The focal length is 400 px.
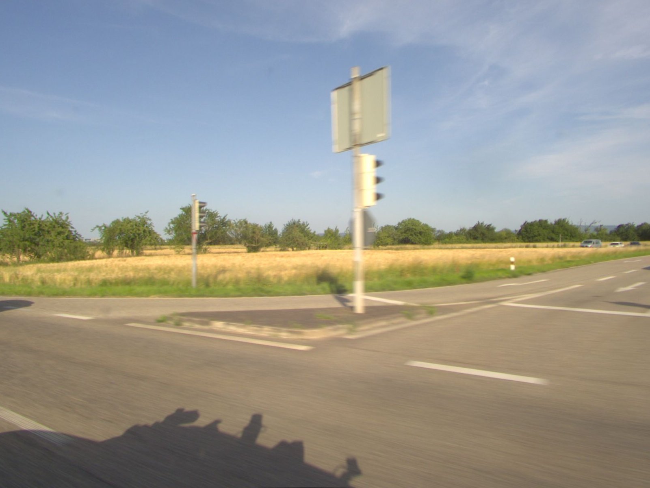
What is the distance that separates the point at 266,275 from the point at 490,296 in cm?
981

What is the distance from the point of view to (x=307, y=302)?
41.1 ft

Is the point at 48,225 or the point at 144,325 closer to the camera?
the point at 144,325

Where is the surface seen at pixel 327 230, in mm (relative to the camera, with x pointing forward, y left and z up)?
(72829, -419, 2297)

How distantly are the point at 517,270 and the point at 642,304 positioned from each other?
43.6 feet

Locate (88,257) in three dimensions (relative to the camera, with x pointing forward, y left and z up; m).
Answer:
(37.47, 22.88, -1.25)

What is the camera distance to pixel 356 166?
9.15 meters

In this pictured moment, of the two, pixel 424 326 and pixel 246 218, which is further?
pixel 246 218

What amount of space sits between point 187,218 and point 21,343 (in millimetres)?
48281

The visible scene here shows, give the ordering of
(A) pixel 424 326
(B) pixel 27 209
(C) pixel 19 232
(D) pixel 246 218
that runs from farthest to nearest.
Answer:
1. (D) pixel 246 218
2. (B) pixel 27 209
3. (C) pixel 19 232
4. (A) pixel 424 326

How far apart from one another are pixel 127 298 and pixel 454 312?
10.8 m

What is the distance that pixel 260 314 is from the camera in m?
8.89

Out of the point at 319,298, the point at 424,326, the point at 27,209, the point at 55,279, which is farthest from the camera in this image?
the point at 27,209

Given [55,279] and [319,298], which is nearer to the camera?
[319,298]

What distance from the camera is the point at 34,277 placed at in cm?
1939

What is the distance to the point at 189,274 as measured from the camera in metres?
19.0

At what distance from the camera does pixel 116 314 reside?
9929 mm

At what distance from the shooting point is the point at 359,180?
9.19 metres

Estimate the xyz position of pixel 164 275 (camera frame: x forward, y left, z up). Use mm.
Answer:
(18205, 7498, -1433)

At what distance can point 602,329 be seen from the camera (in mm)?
7899

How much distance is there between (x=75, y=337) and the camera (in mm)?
7046

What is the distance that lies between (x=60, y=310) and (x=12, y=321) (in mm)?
1832

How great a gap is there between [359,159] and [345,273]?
35.8ft
